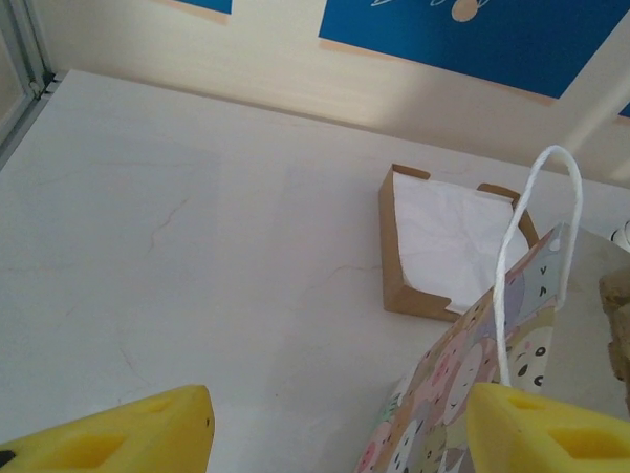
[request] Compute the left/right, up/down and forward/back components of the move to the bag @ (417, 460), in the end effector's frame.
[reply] right by 45 mm / down by 133 mm / forward by 87 mm
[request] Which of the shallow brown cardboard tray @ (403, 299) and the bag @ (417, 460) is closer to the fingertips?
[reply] bag
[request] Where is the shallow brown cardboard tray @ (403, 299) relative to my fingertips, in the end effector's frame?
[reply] right by 76 mm / down by 182 mm / forward by 334 mm
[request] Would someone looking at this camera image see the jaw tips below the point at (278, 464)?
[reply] no
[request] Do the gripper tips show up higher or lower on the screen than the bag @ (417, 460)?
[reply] higher
